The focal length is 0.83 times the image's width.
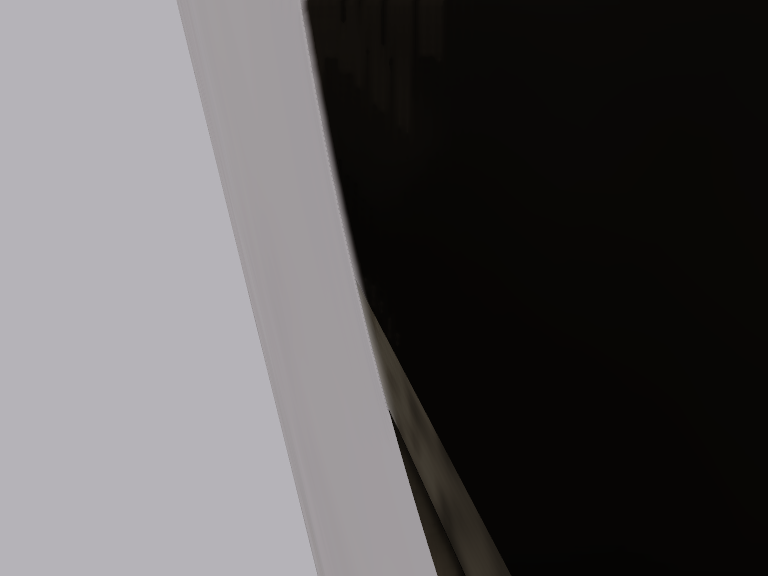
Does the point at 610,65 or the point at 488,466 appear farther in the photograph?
the point at 488,466

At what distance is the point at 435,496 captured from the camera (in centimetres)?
49.6

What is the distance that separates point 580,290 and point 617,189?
0.139ft

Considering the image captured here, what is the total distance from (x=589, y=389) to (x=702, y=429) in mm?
55

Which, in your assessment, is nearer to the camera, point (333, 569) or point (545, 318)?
point (333, 569)

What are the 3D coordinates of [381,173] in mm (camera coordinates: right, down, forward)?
(-2, -76, 426)

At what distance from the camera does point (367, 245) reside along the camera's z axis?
52.5 cm

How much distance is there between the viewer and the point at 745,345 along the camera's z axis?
14.4 centimetres

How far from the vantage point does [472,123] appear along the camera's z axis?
0.858 feet

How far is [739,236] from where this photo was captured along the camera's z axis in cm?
13.8

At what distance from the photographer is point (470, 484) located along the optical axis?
391 millimetres

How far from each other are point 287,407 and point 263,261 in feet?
0.25

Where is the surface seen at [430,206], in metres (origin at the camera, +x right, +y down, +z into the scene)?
(0.025, -0.043, 0.340)

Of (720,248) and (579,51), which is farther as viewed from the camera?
(579,51)

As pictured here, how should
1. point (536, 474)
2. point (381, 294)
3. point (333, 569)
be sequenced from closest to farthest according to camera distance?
1. point (333, 569)
2. point (536, 474)
3. point (381, 294)

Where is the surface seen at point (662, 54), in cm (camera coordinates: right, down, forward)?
(6.4, -5.4, 14.8)

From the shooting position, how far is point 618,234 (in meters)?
0.18

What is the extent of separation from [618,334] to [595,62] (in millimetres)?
78

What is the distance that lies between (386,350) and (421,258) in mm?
186

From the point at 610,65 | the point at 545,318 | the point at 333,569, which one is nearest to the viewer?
the point at 333,569

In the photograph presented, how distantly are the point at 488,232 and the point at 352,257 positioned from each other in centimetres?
34.3

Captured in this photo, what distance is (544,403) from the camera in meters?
0.26

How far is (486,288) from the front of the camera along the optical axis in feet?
0.95
